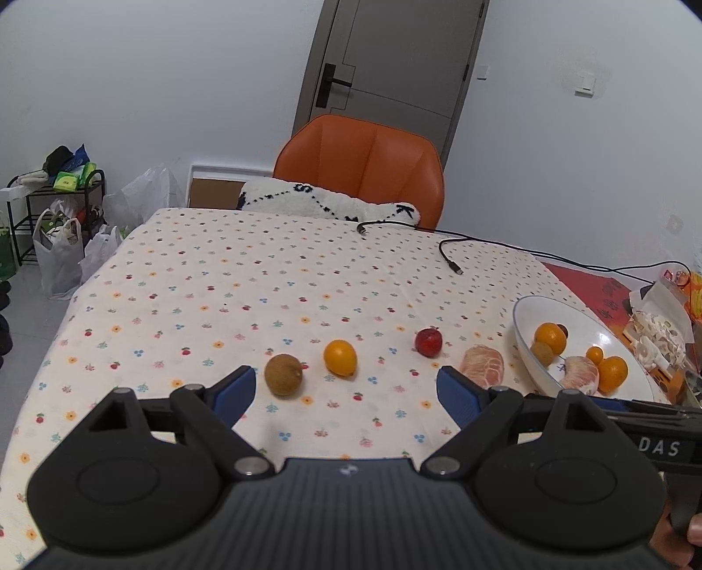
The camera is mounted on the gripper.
true distance the spot at (408, 183) to the spot at (190, 126)	1182 mm
more distant: the spot at (190, 126) or the spot at (408, 183)	The spot at (190, 126)
the spot at (389, 187) depth from viewpoint	908 mm
distance camera to the spot at (427, 29)	1291 mm
